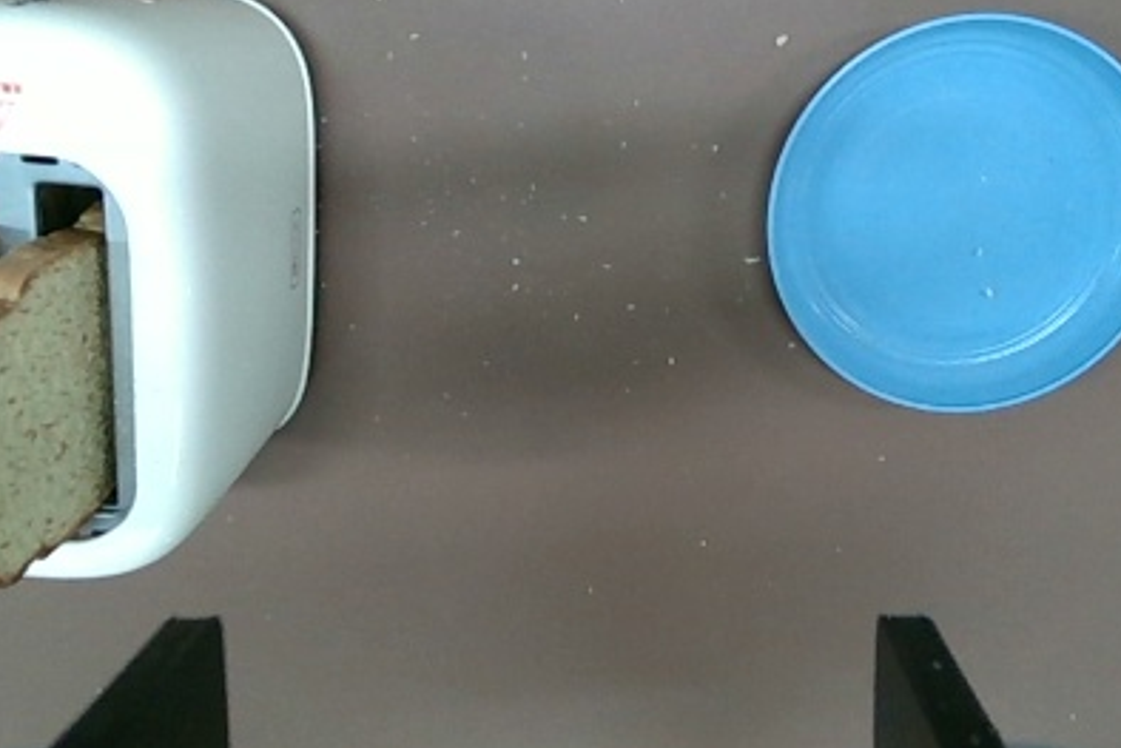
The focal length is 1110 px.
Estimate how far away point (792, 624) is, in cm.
61.3
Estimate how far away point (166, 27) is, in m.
0.425
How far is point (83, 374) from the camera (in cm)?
40.2
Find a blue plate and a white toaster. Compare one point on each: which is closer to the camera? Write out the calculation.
Blue plate: at (974, 214), depth: about 54.9 cm
White toaster: at (186, 243), depth: about 40.3 cm
Depths: 40.3 < 54.9
Closer to the camera: white toaster
